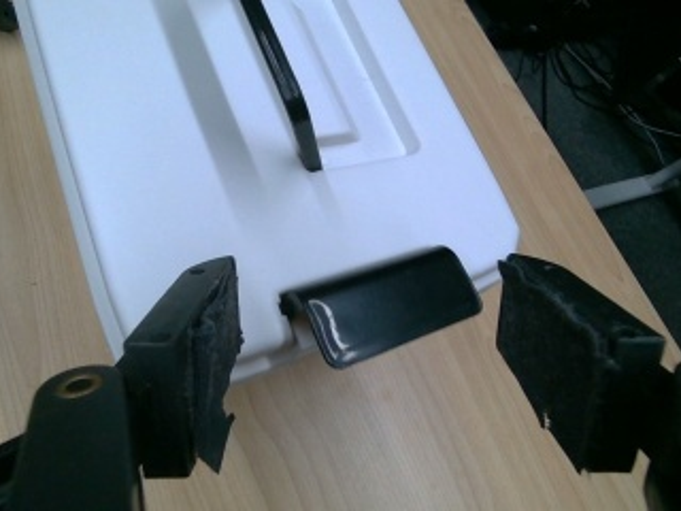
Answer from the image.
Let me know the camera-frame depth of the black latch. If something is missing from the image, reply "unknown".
16 centimetres
